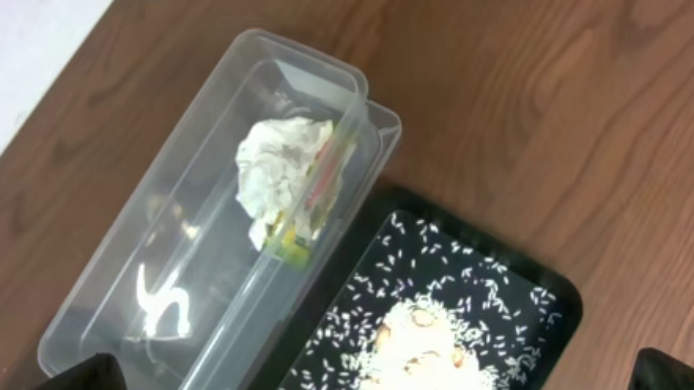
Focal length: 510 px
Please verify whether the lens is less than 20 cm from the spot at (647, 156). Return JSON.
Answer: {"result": false}
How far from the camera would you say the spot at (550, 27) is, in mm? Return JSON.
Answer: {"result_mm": 468}
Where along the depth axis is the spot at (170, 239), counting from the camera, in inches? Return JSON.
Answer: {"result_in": 18.7}
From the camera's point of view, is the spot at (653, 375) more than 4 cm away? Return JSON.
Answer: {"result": true}
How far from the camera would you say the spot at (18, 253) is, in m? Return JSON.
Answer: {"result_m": 0.573}
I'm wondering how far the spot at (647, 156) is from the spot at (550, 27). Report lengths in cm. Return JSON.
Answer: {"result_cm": 14.9}
